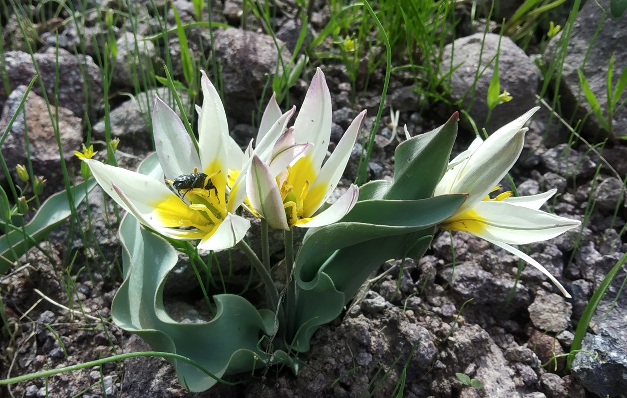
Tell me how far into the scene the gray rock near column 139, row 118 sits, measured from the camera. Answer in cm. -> 24.6 cm
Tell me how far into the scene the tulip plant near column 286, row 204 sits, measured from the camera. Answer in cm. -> 13.6 cm
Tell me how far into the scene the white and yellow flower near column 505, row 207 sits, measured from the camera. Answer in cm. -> 13.9 cm
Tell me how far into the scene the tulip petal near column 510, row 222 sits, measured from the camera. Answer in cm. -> 13.9 cm
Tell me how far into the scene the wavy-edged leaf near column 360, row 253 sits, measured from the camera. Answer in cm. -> 15.1 cm
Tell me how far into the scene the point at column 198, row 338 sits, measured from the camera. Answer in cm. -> 15.1 cm
